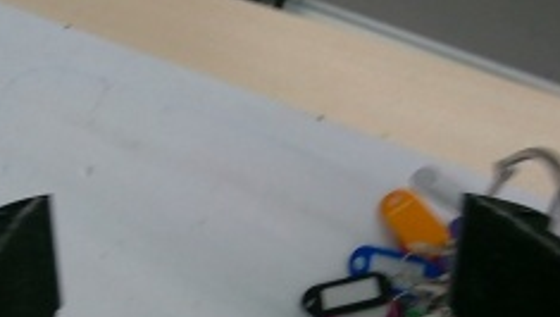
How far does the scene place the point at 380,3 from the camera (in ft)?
3.895

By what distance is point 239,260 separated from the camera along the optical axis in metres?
0.291

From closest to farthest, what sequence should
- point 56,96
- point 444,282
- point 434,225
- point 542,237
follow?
1. point 542,237
2. point 444,282
3. point 434,225
4. point 56,96

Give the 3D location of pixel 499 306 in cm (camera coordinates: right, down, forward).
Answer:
(3.7, 2.5, 9.3)

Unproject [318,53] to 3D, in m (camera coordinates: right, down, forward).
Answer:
(0.024, -0.071, 0.372)

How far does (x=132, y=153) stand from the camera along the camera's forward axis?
323mm

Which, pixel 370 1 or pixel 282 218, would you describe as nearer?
pixel 282 218

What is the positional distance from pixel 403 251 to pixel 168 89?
0.180m

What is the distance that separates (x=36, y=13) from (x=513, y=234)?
404 mm

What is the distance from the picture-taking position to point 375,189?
0.309m

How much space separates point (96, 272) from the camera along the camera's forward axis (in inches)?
11.36

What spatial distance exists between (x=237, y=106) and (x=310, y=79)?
0.186 ft

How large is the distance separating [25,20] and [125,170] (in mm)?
158

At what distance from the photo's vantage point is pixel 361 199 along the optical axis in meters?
0.306

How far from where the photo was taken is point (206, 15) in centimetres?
39.0

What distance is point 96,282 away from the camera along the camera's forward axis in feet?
0.938

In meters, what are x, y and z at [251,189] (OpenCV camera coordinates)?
(-0.018, 0.019, 0.310)

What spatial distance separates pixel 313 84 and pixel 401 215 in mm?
114

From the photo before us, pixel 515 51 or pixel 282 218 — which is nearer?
pixel 282 218

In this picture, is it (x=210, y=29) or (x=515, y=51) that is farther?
(x=515, y=51)

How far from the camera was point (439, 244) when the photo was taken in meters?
0.272

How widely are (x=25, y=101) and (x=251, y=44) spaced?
0.164m

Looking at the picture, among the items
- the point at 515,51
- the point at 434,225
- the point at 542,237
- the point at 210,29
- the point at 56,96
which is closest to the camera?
the point at 542,237
